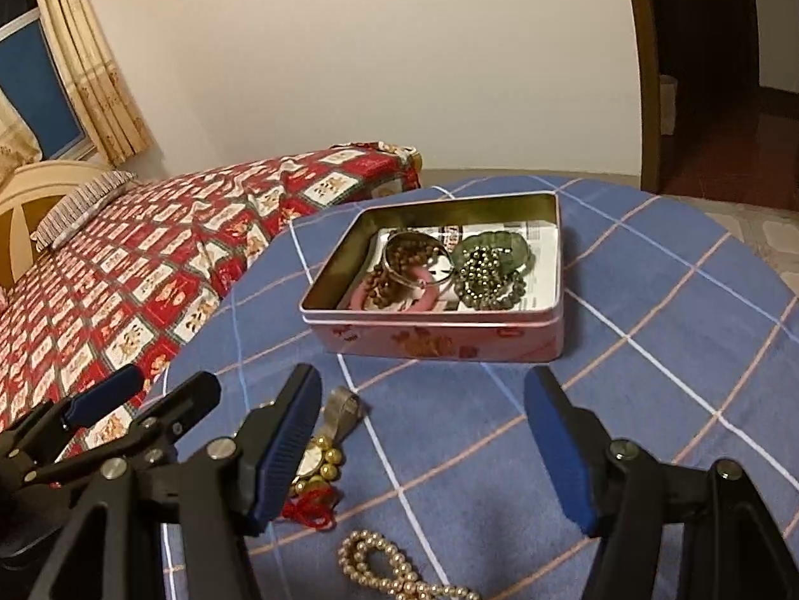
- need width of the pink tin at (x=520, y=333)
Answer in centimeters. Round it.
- Around 21cm, I'd say.
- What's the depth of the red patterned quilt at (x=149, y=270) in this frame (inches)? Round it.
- It's about 22in away.
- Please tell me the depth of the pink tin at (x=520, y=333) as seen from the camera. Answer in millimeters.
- Roughly 241mm from the viewpoint.
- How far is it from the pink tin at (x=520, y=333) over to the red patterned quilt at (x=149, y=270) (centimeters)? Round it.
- I'd say 62cm.
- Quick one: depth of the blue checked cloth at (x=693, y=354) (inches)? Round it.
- Depth: 8in.
